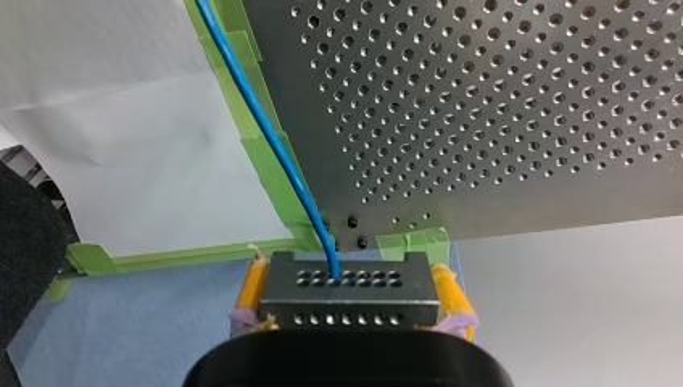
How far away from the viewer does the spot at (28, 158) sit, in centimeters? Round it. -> 54
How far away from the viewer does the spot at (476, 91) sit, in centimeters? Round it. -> 37
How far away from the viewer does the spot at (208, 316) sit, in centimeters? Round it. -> 67
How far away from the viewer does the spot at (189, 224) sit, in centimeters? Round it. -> 53
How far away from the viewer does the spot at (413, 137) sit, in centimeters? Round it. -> 41
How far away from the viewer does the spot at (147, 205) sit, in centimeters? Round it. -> 52
